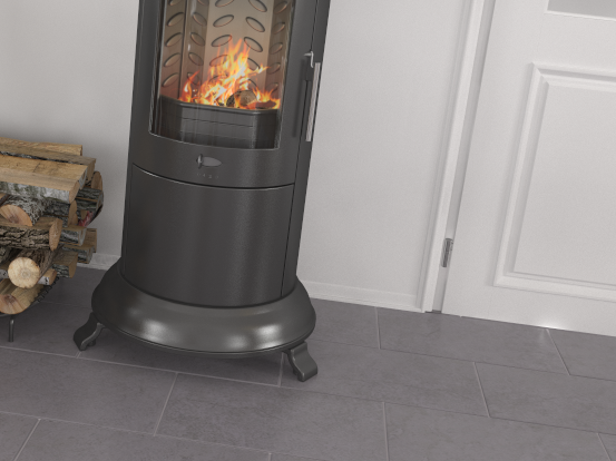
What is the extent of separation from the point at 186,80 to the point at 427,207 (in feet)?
3.15

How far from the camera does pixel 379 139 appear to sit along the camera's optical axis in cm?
284

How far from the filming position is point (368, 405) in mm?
2384

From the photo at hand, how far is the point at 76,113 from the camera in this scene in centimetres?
285

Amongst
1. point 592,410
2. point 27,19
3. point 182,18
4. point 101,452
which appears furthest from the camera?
point 27,19

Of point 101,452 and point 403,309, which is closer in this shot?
point 101,452

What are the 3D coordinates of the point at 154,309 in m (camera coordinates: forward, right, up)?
(2.37, -0.37, -0.19)

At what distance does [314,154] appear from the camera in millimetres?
2858

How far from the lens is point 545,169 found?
2.85 m

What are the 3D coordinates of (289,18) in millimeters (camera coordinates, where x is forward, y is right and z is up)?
(2203, -43, 476)

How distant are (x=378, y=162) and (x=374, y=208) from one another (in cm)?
14

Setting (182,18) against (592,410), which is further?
(592,410)

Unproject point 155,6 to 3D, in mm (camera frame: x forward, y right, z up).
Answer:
(2220, -348, 513)

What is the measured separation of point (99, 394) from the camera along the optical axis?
88.9 inches

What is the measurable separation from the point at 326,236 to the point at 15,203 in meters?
0.98

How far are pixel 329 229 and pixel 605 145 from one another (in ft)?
2.65

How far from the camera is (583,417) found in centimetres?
248

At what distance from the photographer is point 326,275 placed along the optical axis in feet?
9.76

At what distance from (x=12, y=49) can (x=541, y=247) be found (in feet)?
5.38

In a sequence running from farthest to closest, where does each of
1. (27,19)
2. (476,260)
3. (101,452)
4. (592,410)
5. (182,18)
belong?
1. (476,260)
2. (27,19)
3. (592,410)
4. (182,18)
5. (101,452)

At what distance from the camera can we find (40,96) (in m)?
2.83

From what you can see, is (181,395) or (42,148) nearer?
(181,395)

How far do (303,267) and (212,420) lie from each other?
838 millimetres
